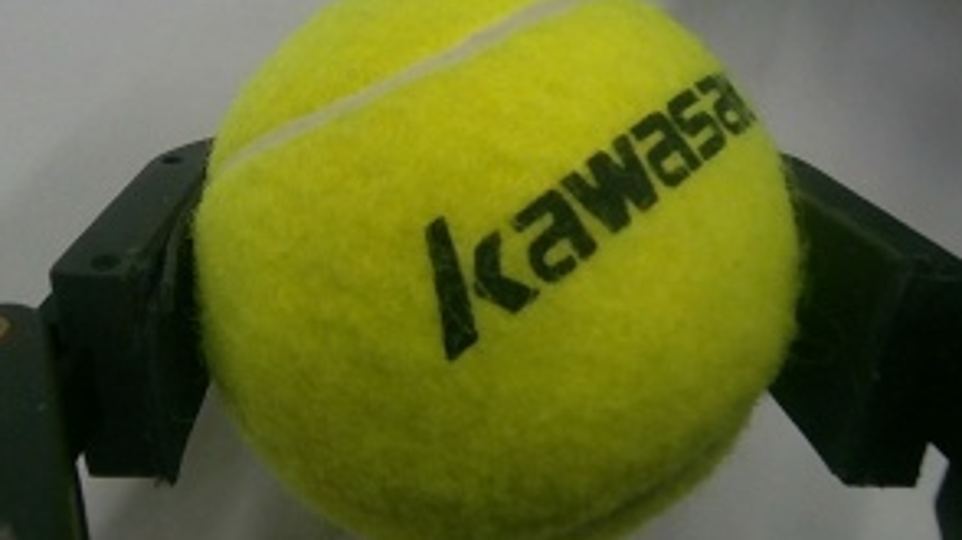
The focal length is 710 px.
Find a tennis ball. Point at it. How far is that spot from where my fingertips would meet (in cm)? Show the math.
Where the fingertips would meet: pixel (459, 189), depth ≈ 11.2 cm
Tennis ball: pixel (498, 256), depth ≈ 5.1 cm
Ahead = object depth - fingertip depth = 5.1 - 11.2 = -6.1 cm
Right of the fingertips ≈ -0.3 cm
Down from the fingertips ≈ 0.4 cm
Straight-line distance = √(ahead² + right² + down²) = √((-6.1)² + (-0.3)² + 0.4²) = 6.1 cm
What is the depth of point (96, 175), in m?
0.126
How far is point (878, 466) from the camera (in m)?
0.074
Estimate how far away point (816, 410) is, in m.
0.080
